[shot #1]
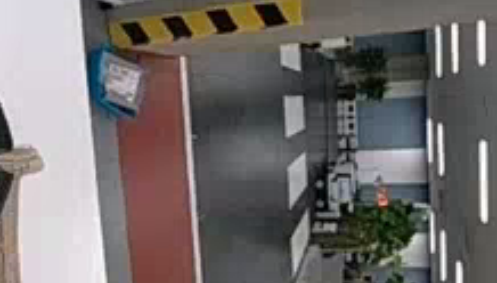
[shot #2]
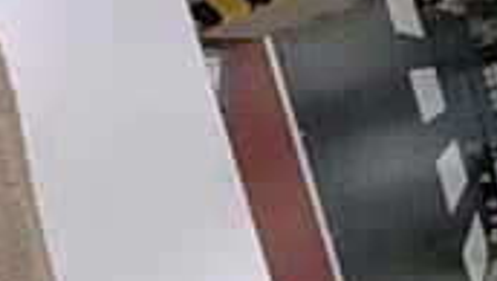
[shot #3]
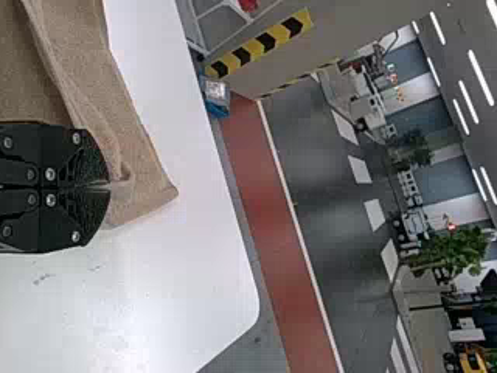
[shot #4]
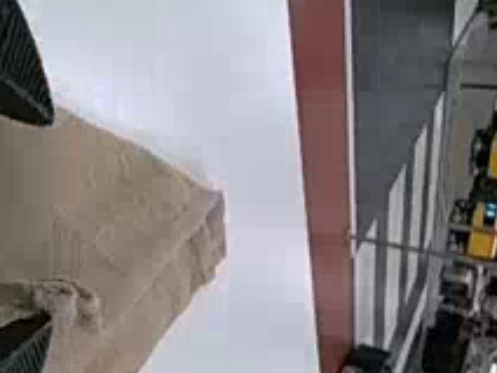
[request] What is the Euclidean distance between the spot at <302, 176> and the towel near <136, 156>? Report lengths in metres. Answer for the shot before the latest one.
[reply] about 3.45 m
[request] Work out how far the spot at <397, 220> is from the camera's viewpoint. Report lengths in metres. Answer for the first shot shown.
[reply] about 9.42 m
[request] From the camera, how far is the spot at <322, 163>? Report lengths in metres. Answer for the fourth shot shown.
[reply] about 3.06 m
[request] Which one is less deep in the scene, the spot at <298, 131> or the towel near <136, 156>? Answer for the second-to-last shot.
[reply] the towel near <136, 156>
